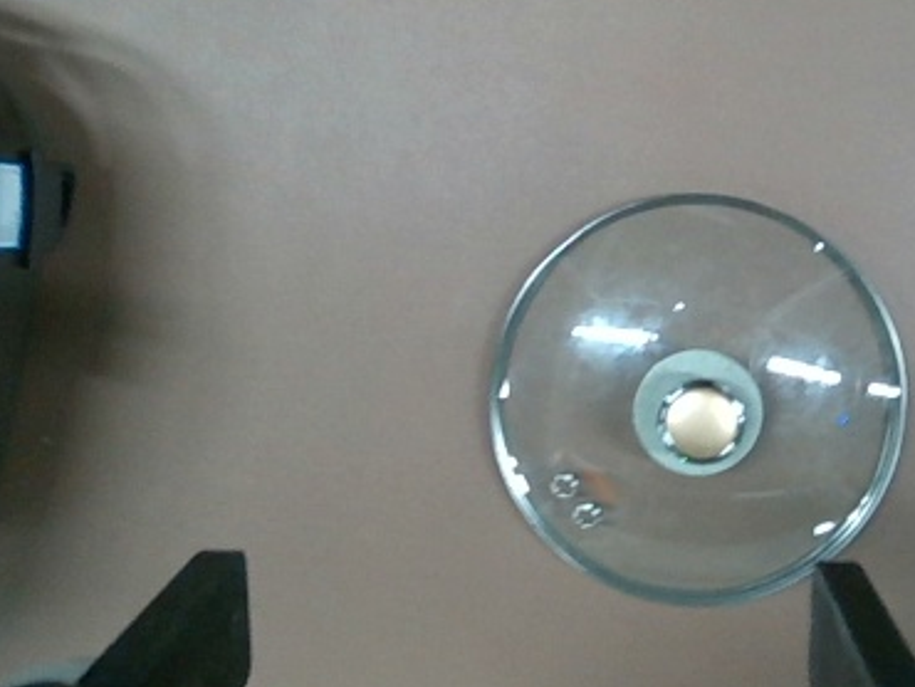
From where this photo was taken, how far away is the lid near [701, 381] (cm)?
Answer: 50.7 cm
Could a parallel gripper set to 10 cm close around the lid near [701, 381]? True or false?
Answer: False
